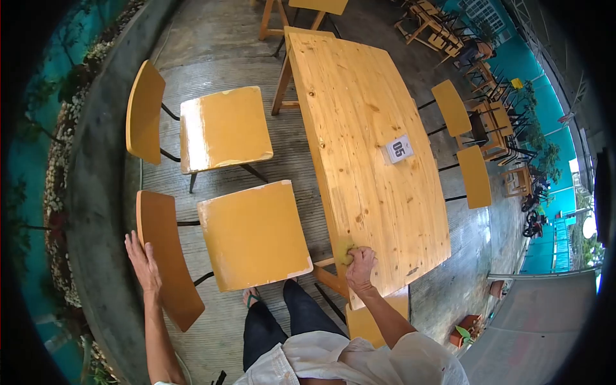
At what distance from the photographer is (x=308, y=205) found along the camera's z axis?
4.515 feet

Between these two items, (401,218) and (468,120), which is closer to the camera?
(401,218)

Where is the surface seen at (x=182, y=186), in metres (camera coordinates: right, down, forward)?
(-0.848, -0.070, 1.120)

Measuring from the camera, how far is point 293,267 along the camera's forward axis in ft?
2.708

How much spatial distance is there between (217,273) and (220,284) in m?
0.051

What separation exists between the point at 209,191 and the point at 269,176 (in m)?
0.412

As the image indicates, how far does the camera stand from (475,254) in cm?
201.3

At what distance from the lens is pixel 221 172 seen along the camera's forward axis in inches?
48.28

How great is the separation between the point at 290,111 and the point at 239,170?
2.001 ft

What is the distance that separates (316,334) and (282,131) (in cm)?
132.9

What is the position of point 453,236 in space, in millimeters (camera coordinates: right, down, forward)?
(1683, 463, 1819)

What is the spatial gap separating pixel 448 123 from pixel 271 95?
1356 mm

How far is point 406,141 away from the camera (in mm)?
605

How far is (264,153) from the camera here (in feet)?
2.833

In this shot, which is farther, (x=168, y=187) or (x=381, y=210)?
(x=168, y=187)

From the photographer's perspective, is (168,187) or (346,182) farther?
(168,187)

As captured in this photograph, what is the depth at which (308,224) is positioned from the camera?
4.475ft

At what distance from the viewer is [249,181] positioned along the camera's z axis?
3.996ft

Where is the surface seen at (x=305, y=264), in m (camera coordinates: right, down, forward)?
(-0.018, 0.297, 0.841)

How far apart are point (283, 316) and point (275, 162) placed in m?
1.078

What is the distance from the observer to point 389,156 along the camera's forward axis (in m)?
0.701
